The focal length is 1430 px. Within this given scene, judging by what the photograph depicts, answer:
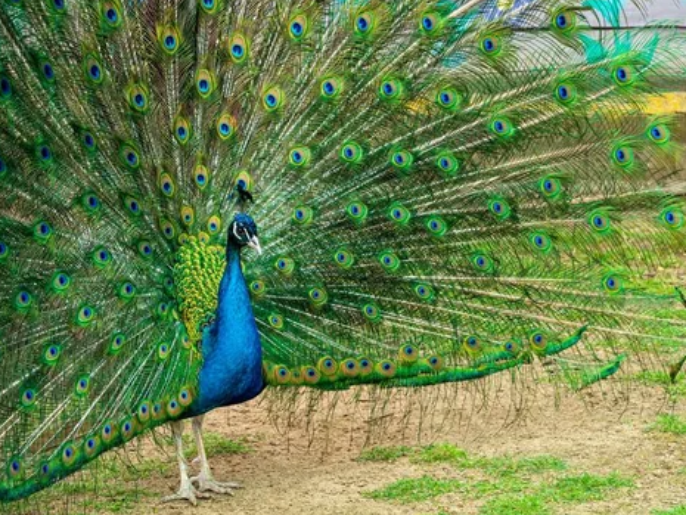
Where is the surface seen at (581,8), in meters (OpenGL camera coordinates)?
(0.85, 0.88, -5.07)

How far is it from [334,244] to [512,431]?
116 centimetres

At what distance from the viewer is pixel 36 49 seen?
481 cm

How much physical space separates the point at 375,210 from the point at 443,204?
25 cm

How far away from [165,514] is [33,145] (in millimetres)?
1378

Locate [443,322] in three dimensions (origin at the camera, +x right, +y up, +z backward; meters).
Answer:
(0.36, -0.23, -5.18)

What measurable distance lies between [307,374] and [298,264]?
0.39 metres

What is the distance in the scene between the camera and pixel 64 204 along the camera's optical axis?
485 centimetres

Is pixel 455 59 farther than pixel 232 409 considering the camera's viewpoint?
No

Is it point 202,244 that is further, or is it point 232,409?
point 232,409

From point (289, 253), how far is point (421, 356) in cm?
61

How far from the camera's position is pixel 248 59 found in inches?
196

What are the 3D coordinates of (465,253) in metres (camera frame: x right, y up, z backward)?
(0.44, 0.02, -5.18)

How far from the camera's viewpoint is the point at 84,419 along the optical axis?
4.68m

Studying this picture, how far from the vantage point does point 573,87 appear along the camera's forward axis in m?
5.08

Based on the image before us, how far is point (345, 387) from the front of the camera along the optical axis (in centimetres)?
513

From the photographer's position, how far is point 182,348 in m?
4.89

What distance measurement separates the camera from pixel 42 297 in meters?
4.75

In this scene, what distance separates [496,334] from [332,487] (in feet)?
2.67

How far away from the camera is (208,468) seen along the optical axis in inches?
209
